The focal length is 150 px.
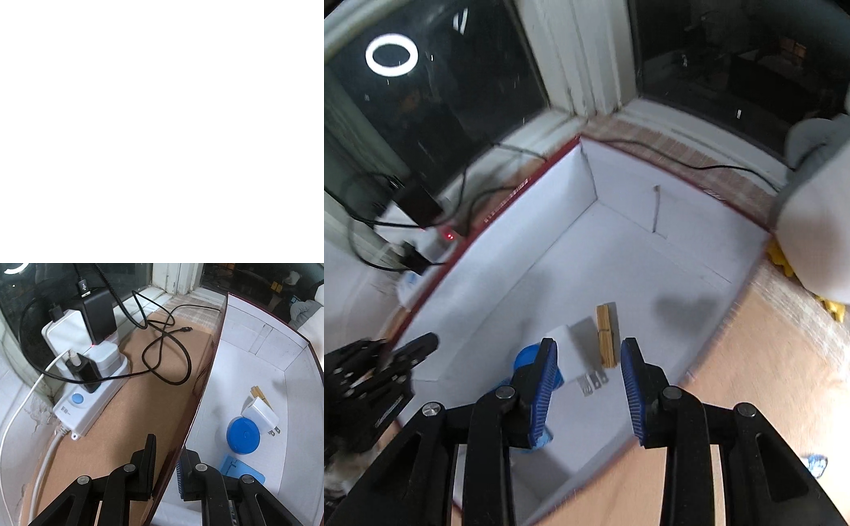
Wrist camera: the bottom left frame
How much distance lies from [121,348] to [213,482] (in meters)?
0.243

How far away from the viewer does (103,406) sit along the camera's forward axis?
188 mm

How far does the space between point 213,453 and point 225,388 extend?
0.101 meters

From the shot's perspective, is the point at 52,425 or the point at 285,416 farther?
the point at 285,416

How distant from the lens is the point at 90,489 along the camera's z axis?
2.44 inches

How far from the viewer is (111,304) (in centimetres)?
15.4

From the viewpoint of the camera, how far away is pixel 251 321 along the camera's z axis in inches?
8.48

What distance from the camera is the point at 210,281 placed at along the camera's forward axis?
359 millimetres

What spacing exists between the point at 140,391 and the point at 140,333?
0.425 feet

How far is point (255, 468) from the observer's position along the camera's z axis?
0.161 metres

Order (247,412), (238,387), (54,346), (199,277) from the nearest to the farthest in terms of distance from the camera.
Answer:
(54,346)
(247,412)
(238,387)
(199,277)

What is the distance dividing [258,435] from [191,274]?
436 mm

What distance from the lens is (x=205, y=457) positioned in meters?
0.168

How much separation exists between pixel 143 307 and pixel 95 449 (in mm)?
313

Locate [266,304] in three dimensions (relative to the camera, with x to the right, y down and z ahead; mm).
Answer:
(366, -322, 372)

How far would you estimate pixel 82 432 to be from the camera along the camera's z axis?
0.540 ft

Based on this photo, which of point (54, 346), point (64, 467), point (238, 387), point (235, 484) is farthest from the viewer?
point (238, 387)

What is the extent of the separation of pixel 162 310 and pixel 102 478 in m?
0.351

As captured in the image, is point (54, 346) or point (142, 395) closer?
point (54, 346)

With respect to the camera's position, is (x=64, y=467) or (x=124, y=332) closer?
(x=64, y=467)

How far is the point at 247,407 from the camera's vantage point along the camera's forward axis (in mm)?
189

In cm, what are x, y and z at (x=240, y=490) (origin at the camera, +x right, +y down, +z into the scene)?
(4.0, 4.9, 5.9)

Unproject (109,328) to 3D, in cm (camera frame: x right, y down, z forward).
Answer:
(-6.7, -8.4, 17.4)
